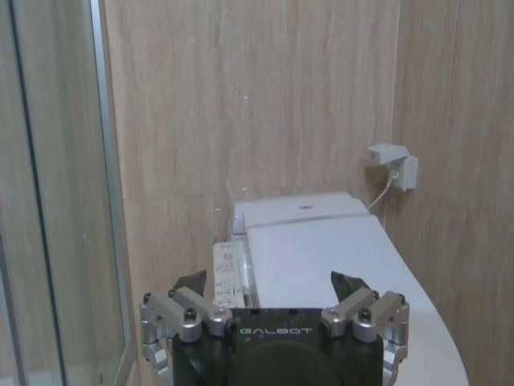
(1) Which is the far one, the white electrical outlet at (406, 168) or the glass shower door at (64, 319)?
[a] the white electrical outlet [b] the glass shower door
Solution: a
